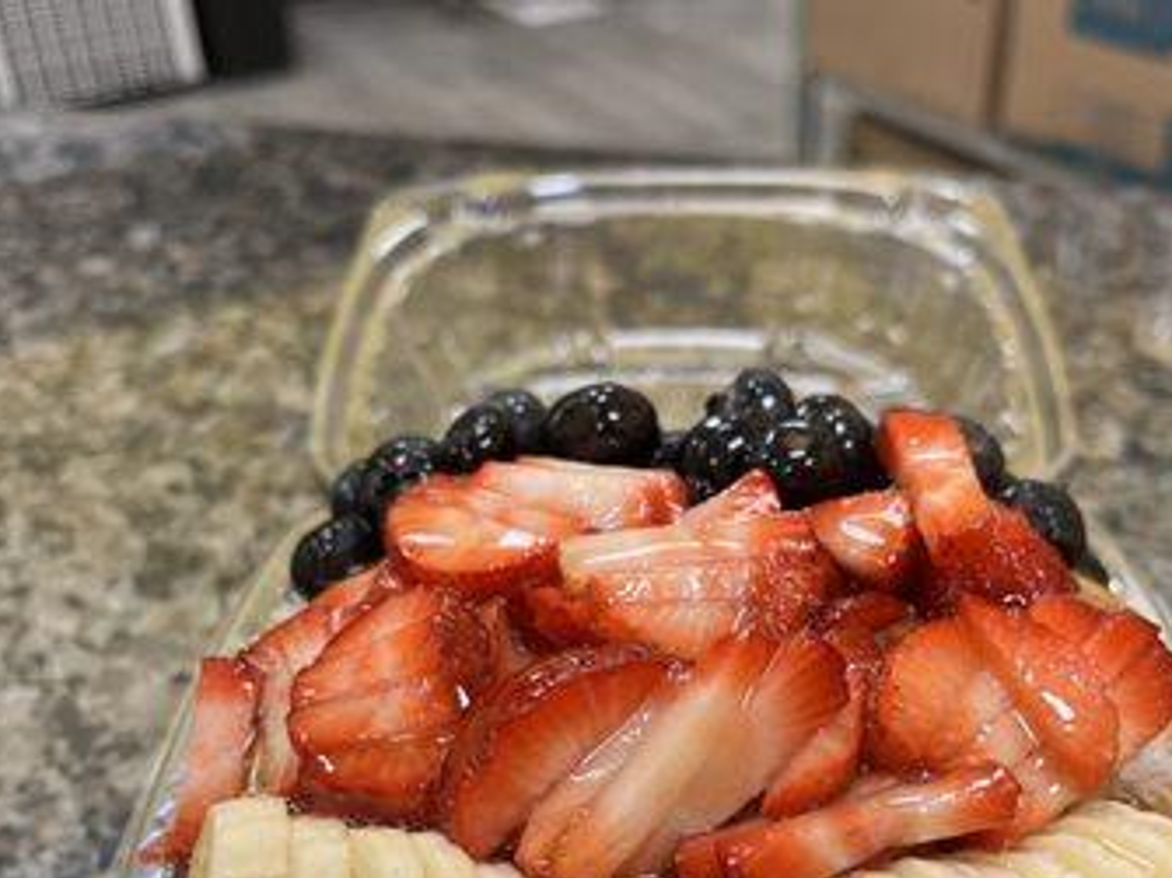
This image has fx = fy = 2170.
sensor-to-dark blueberry seen at (603, 425) distance: 0.302 m
grip width for the dark blueberry seen at (603, 425): 0.016 m
